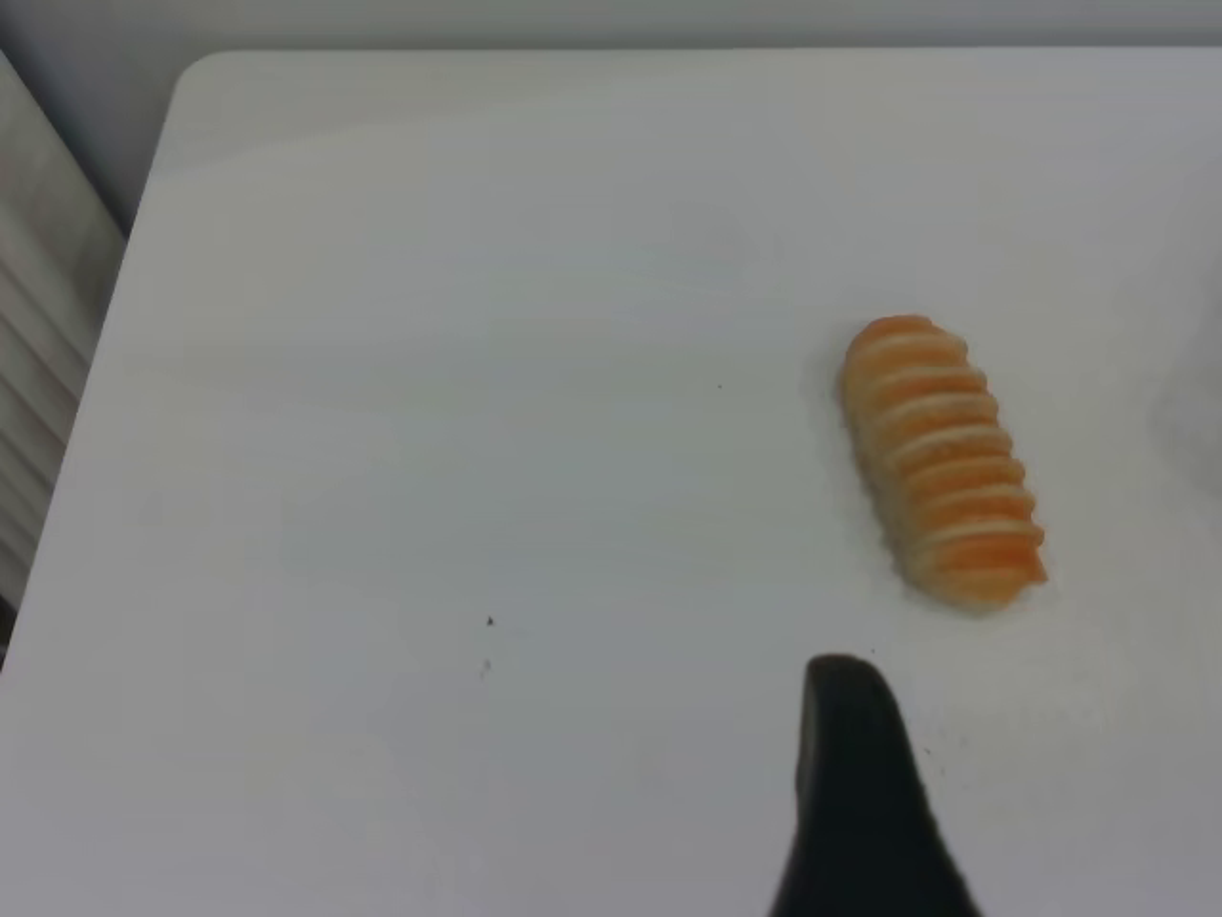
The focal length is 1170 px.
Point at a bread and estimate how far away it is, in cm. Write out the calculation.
Pixel: (948, 465)
Opposite edges: (881, 320), (997, 609)
Apparent size = sqrt((997 - 881)^2 + (609 - 320)^2) = 311 px
Actual size ≈ 14.4 cm
Distance = focal length * actual size / apparent size = 1170 * 14.4 / 311 = 54.2 cm
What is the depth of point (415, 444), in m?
0.562
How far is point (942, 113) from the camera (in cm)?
65.9
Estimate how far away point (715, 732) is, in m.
0.489
